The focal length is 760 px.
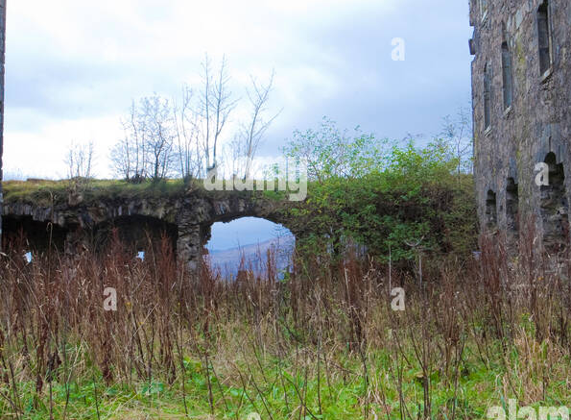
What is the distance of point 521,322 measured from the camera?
6.03 metres

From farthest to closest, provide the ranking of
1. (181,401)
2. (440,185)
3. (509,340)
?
(440,185) → (509,340) → (181,401)

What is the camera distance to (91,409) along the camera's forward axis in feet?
15.3

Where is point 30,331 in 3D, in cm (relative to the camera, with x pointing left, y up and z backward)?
(189, -89, -553)

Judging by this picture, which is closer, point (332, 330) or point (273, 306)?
point (332, 330)

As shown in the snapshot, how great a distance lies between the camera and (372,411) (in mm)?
4481

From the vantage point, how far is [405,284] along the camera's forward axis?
26.0ft

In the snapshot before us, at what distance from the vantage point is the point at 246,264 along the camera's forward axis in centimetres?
860

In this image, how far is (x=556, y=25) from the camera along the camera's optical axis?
12821 mm

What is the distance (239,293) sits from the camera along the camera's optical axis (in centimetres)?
824

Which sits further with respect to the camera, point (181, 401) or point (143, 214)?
point (143, 214)

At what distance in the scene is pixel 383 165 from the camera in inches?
701

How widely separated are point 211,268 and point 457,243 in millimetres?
9926

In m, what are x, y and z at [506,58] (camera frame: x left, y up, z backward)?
(-4.61, 3.17, -16.18)

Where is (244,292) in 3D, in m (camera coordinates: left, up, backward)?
(0.45, -0.90, -8.20)

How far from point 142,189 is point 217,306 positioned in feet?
45.5

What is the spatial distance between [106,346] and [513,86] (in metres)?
12.2

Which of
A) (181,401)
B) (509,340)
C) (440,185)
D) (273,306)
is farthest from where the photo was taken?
(440,185)

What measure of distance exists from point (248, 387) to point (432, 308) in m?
1.70

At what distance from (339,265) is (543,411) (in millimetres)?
4069

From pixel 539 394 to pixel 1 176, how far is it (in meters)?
18.2

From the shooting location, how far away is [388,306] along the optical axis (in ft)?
21.0

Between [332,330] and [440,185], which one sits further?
[440,185]
